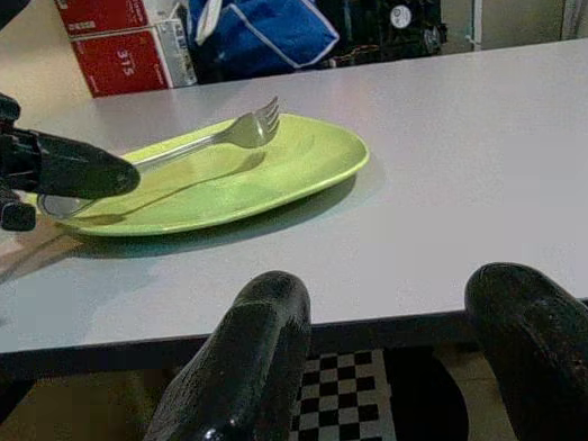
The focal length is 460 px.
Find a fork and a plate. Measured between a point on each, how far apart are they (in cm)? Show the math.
Fork: pixel (253, 131), depth: about 33.9 cm
Plate: pixel (226, 182), depth: about 31.9 cm
Gap across the image: about 4.4 cm
Depth gap = 33.9 - 31.9 = 2.0 cm
Total distance = sqrt(gap across the image^2 + depth gap^2) = sqrt(4.4^2 + 2.0^2) = 4.8 cm
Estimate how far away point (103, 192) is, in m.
0.25
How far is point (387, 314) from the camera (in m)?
0.18
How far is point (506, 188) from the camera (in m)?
0.26
